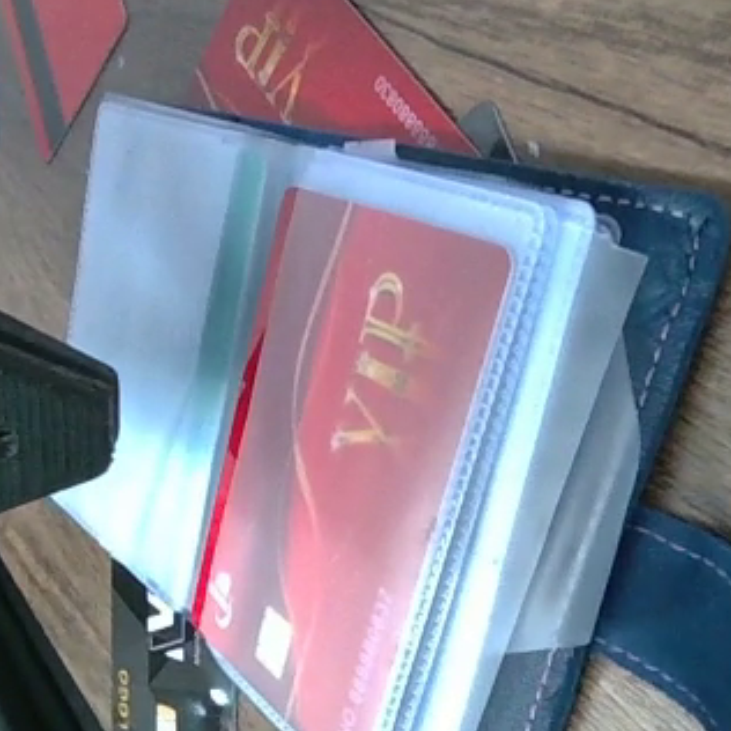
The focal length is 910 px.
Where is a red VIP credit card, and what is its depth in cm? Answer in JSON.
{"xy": [387, 299], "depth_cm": 13.5}
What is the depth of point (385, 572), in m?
0.137
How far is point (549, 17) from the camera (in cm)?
13.2
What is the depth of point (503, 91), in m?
0.139
